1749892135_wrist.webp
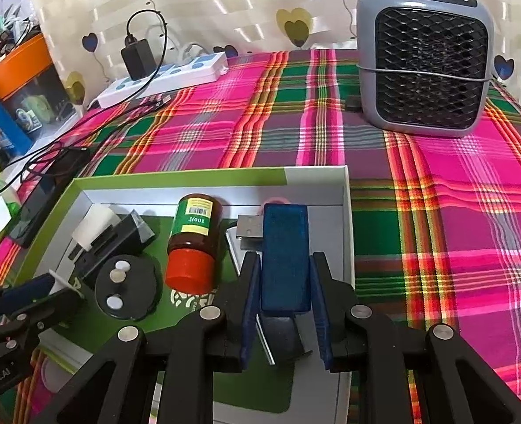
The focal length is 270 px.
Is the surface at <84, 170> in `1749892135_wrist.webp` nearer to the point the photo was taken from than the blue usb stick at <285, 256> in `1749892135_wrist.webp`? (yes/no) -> no
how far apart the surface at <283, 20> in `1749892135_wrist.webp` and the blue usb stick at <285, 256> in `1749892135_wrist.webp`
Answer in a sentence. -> distance from the surface at <283, 20> in `1749892135_wrist.webp` to the blue usb stick at <285, 256> in `1749892135_wrist.webp` is roughly 41.5 cm
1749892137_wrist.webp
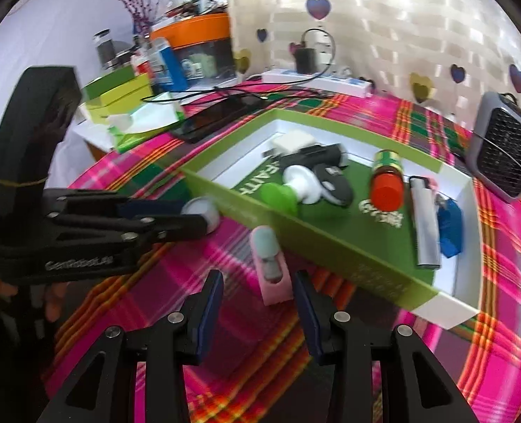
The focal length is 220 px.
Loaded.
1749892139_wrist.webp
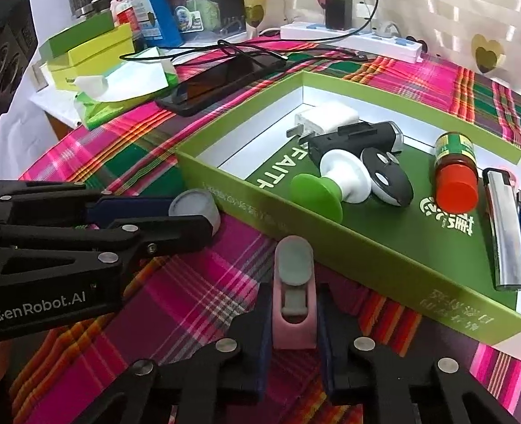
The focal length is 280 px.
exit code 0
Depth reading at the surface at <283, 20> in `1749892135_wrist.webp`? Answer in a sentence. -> The camera is separated from the surface at <283, 20> in `1749892135_wrist.webp` by 36.5 cm.
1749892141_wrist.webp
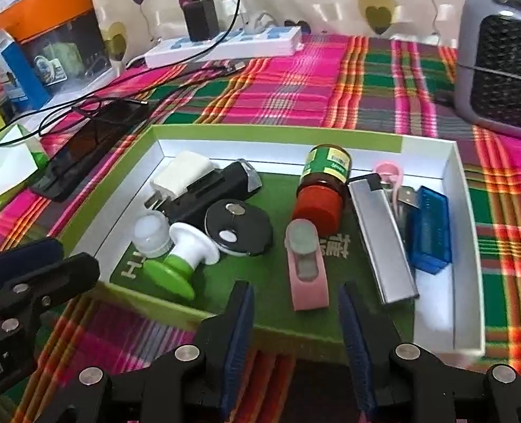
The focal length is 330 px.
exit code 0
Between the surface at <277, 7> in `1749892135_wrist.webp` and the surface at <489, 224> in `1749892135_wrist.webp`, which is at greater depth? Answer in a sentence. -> Of the two, the surface at <277, 7> in `1749892135_wrist.webp` and the surface at <489, 224> in `1749892135_wrist.webp`, the farther is the surface at <277, 7> in `1749892135_wrist.webp`.
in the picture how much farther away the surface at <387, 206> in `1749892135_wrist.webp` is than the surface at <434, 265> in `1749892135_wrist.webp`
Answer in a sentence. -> The surface at <387, 206> in `1749892135_wrist.webp` sits deeper in the scene than the surface at <434, 265> in `1749892135_wrist.webp`, by 3.5 cm.
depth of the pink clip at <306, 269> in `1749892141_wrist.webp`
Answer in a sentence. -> The camera sees the pink clip at <306, 269> in `1749892141_wrist.webp` at a depth of 15.8 cm.
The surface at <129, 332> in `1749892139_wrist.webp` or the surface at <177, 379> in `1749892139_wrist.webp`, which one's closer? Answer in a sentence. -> Between the surface at <129, 332> in `1749892139_wrist.webp` and the surface at <177, 379> in `1749892139_wrist.webp`, the nearer to the camera turns out to be the surface at <177, 379> in `1749892139_wrist.webp`.
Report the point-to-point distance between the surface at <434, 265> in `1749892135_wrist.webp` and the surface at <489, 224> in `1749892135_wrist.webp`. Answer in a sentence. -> A straight line from the surface at <434, 265> in `1749892135_wrist.webp` to the surface at <489, 224> in `1749892135_wrist.webp` would be 5.8 cm long.
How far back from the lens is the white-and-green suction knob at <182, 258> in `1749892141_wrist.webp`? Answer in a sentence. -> The distance from the camera to the white-and-green suction knob at <182, 258> in `1749892141_wrist.webp` is 17.1 cm.
